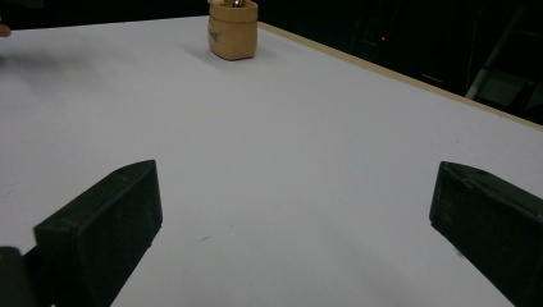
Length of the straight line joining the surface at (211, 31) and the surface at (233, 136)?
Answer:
Close to 238 mm.
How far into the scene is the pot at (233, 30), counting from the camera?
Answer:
Roughly 409 mm from the viewpoint.
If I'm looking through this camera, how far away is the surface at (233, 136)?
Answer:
It's about 272 mm away.
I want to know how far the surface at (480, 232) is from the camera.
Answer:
Close to 75 mm.
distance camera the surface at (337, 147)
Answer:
Estimated at 272 mm.
